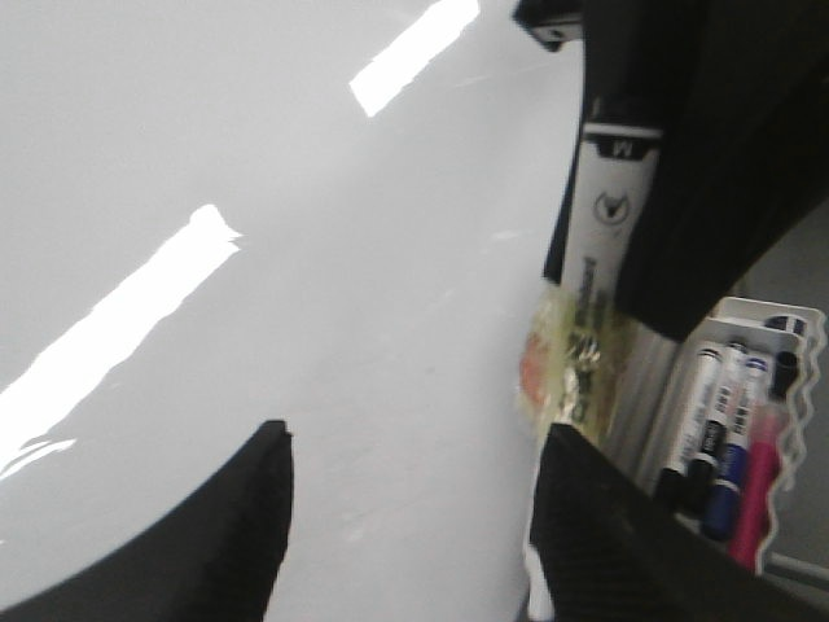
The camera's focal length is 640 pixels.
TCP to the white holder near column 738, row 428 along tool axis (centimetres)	26.7
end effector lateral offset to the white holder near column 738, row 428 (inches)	right by 8.6
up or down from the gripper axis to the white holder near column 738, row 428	down
